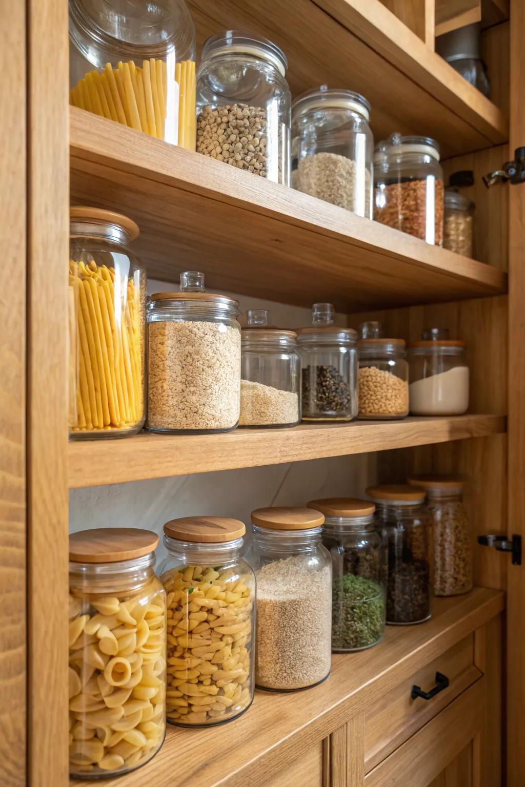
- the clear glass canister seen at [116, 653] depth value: 778 millimeters
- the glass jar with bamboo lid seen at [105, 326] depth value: 761 millimeters
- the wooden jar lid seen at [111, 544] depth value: 831 millimeters
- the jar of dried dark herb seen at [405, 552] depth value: 1269 millimeters
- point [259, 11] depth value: 977 millimeters
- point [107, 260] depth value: 786 millimeters
